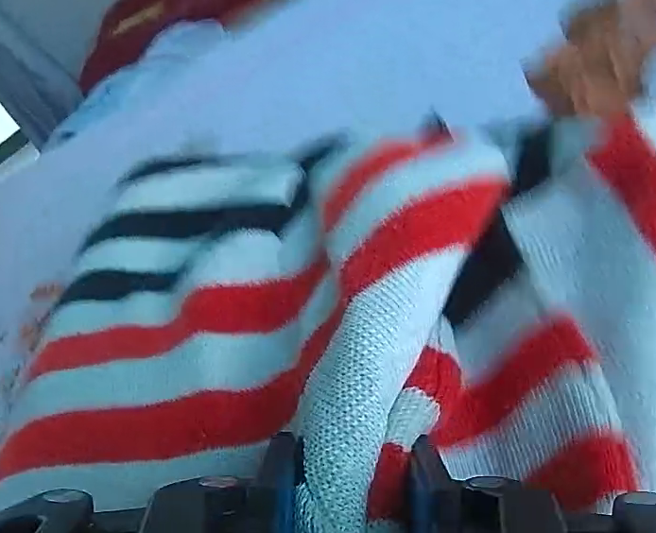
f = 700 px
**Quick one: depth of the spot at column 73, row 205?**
About 473 mm.

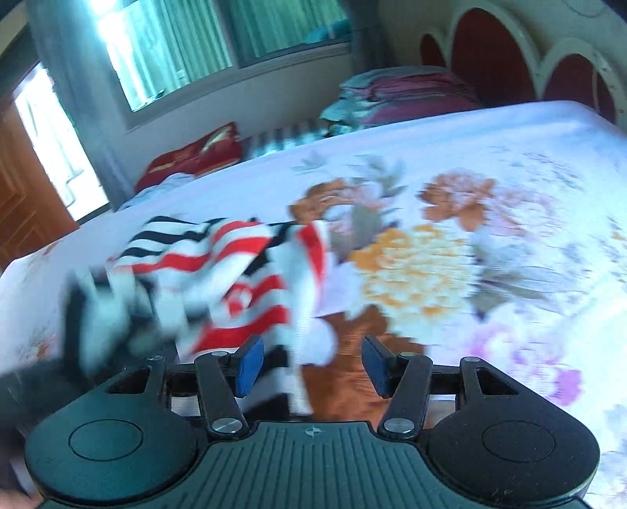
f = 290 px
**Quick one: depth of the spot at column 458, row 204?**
About 275 mm.

